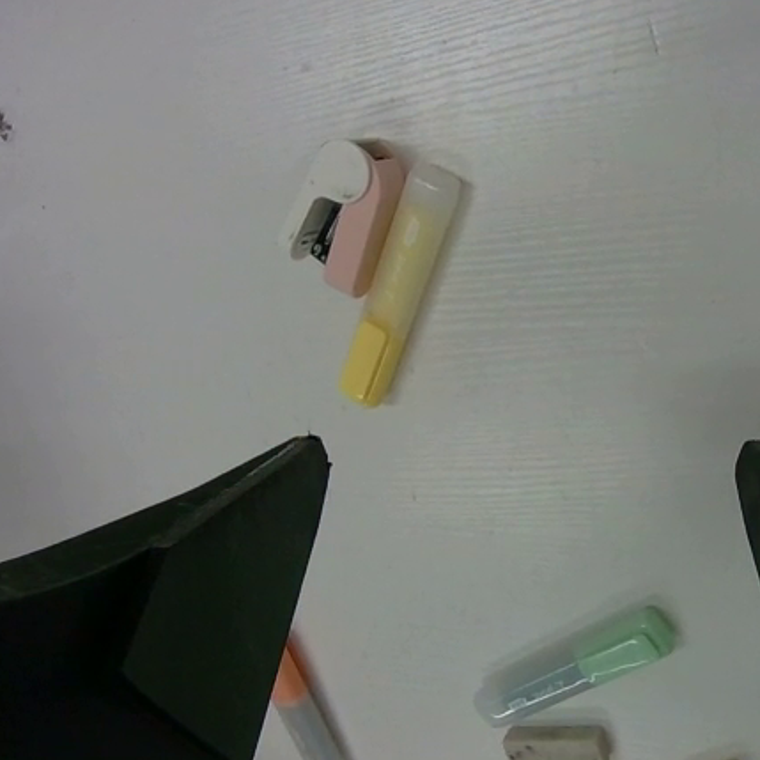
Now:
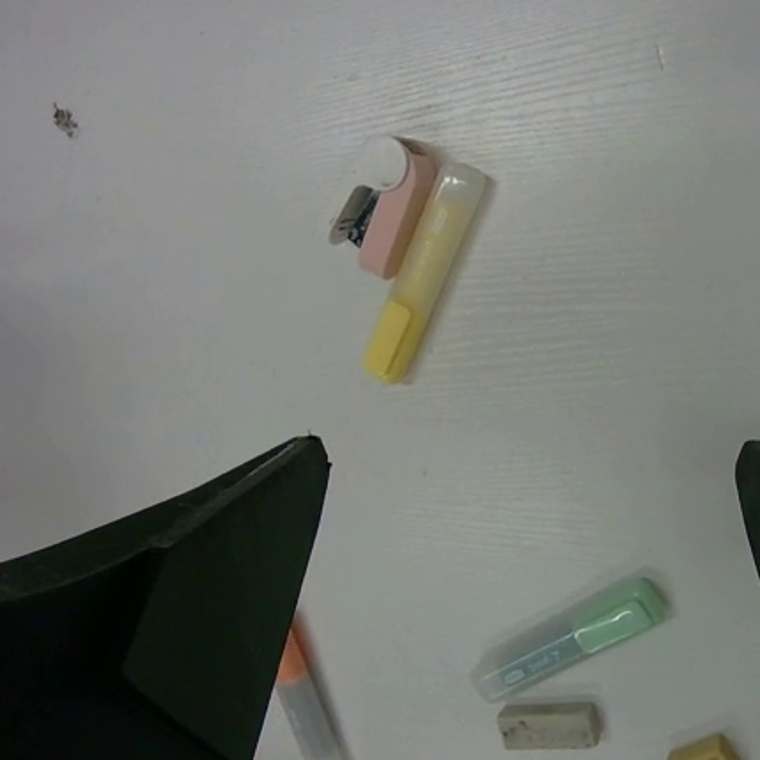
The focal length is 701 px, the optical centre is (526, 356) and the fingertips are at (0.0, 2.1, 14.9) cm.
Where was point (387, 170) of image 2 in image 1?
[347, 180]
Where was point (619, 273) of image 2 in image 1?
[614, 285]
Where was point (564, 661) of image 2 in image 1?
[569, 689]
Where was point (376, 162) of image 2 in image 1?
[335, 171]
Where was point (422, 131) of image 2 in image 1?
[387, 129]
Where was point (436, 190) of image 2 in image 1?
[406, 197]
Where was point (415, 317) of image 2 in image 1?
[391, 339]
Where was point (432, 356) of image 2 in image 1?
[414, 376]
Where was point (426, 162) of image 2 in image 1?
[392, 166]
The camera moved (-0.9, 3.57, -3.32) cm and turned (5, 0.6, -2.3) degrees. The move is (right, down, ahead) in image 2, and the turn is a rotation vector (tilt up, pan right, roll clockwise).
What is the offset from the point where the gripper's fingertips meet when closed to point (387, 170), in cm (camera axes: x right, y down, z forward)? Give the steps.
In image 1: (347, 180)
Lens distortion: small
Without the rotation = (347, 180) rotated by (-5, -0.6, 2.3) degrees = (348, 236)
Disparity in y = 236 − 170 = 66 px
Pixels from centre = 236 − 356 = -120 px
Depth = (focal length × move down − pixels from centre × move ahead) ÷ disparity = (701 × 3.57 − (-120) × (-3.32)) ÷ 66 = (2502.57 − 398.4) ÷ 66 = 2104.17 ÷ 66 = 31.9 cm
Right of the camera = (x − centre x) × depth ÷ focal length = (387 − 526) × 31.9 ÷ 701 = -6.3 cm
Down from the camera = (y − centre y) × depth ÷ focal length = (170 − 356) × 31.9 ÷ 701 = -8.5 cm
Offset = (right, down, depth) − fingertips = (-6.3, -8.5, 31.9) − (0.0, 2.1, 14.9) = (-6.3, -10.6, 17.0) cm
Is that point where the fingertips would close? no
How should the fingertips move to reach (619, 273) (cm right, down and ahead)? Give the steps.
In image 1: (614, 285)
Lens distortion: small
Without the rotation = (614, 285) rotated by (-5, -0.6, 2.3) degrees = (608, 350)
Disparity in y = 350 − 273 = 77 px
Pixels from centre = 350 − 356 = -6 px
Depth = (focal length × move down − pixels from centre × move ahead) ÷ disparity = (701 × 3.57 − (-6) × (-3.32)) ÷ 77 = (2502.57 − 19.92) ÷ 77 = 2482.65 ÷ 77 = 32.2 cm
Right of the camera = (x − centre x) × depth ÷ focal length = (619 − 526) × 32.2 ÷ 701 = 4.3 cm
Down from the camera = (y − centre y) × depth ÷ focal length = (273 − 356) × 32.2 ÷ 701 = -3.8 cm
Offset = (right, down, depth) − fingertips = (4.3, -3.8, 32.2) − (0.0, 2.1, 14.9) = (4.3, -5.9, 17.3) cm
Is that point where the fingertips would close? no
